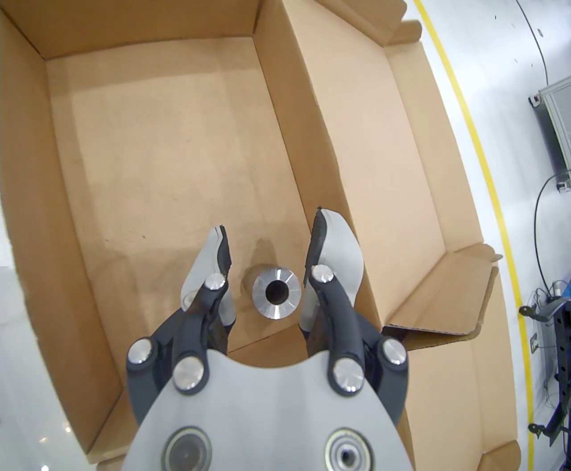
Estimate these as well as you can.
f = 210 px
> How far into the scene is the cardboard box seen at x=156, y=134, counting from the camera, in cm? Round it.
19
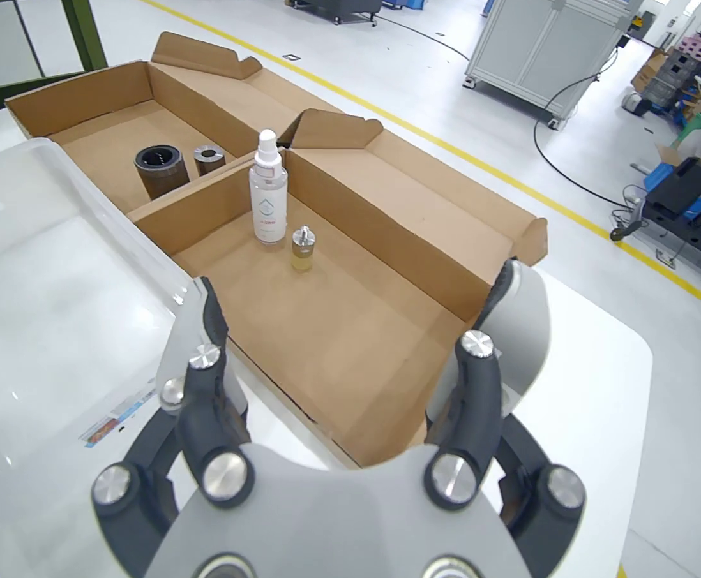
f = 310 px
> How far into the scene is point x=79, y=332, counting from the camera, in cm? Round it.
29
